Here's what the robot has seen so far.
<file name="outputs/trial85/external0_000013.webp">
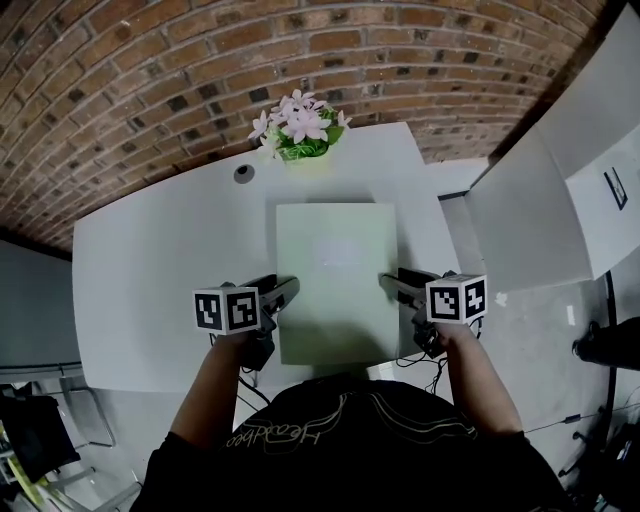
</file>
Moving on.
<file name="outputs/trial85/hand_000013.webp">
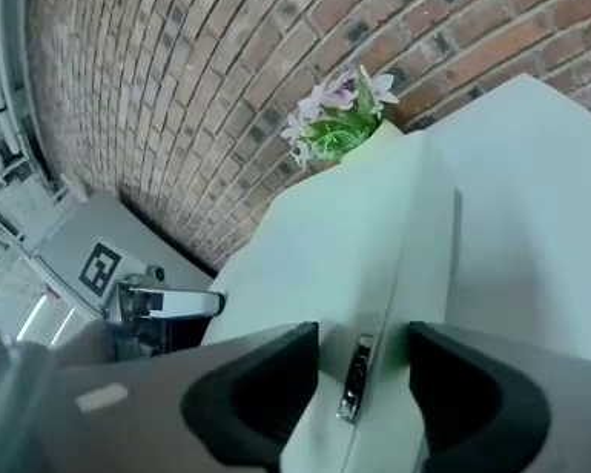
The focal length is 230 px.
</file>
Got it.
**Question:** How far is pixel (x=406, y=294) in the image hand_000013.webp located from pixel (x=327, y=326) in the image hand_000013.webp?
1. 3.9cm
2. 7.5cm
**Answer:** 1

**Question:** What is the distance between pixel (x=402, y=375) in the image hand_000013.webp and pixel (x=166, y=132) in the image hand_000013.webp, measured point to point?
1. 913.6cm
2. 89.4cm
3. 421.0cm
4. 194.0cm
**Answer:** 2

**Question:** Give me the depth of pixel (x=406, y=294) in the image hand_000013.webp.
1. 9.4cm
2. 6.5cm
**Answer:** 1

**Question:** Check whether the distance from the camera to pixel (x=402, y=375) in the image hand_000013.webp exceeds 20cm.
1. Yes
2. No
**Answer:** 2

